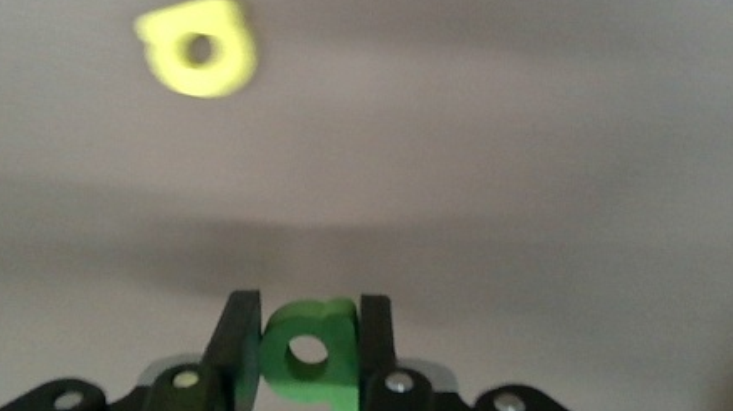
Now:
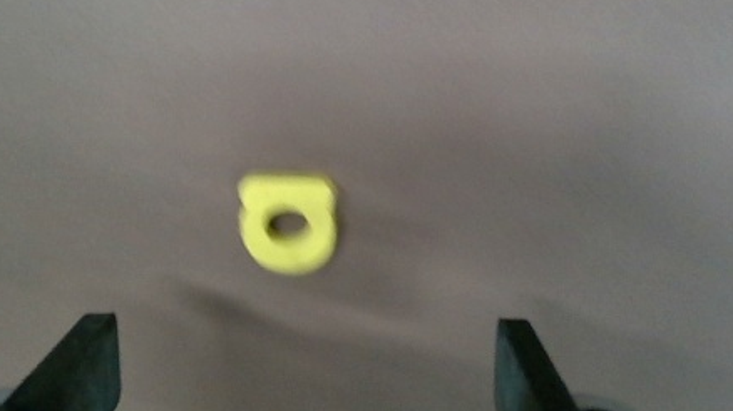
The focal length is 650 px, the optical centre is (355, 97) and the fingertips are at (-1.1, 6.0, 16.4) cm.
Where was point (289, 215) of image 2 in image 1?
[200, 40]
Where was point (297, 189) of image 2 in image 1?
[194, 11]
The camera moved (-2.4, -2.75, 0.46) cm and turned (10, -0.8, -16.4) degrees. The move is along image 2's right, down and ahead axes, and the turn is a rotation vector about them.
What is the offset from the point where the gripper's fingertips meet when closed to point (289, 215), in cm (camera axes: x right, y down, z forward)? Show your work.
Same point in image 1: (200, 40)
Lens distortion: small
With the camera's turn undone = (200, 40) rotated by (-10, 0.8, 16.4) degrees = (216, 112)
Disparity in y = 112 - 215 = -103 px
Pixels from centre = 112 - 97 = 15 px
Depth = (focal length · move down - pixels from centre · move ahead) / disparity = (650 · (-2.75) - 15 · 0.46) / (-103) = (-1787.5 - 6.9) / (-103) = -1794.4 / (-103) = 17.4 cm
Right of the camera = (x - centre x) · depth / focal length = (289 - 355) · 17.4 / 650 = -1.8 cm
Down from the camera = (y - centre y) · depth / focal length = (215 - 97) · 17.4 / 650 = 3.2 cm
From the fingertips = (right, down, depth) - fingertips = (-1.8, 3.2, 17.4) - (-1.1, 6.0, 16.4) = (-0.7, -2.8, 1.0) cm
Is that point where the fingertips would close? no
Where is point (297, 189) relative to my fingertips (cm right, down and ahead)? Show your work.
Same point in image 1: (194, 11)
Lens distortion: small
With the camera's turn undone = (194, 11) rotated by (-10, 0.8, 16.4) degrees = (220, 84)
Disparity in y = 84 - 189 = -105 px
Pixels from centre = 84 - 97 = -13 px
Depth = (focal length · move down - pixels from centre · move ahead) / disparity = (650 · (-2.75) - (-13) · 0.46) / (-105) = (-1787.5 - (-5.98)) / (-105) = -1781.52 / (-105) = 17.0 cm
Right of the camera = (x - centre x) · depth / focal length = (297 - 355) · 17.0 / 650 = -1.5 cm
Down from the camera = (y - centre y) · depth / focal length = (189 - 97) · 17.0 / 650 = 2.4 cm
From the fingertips = (right, down, depth) - fingertips = (-1.5, 2.4, 17.0) - (-1.1, 6.0, 16.4) = (-0.4, -3.6, 0.6) cm
Is that point where the fingertips would close? no
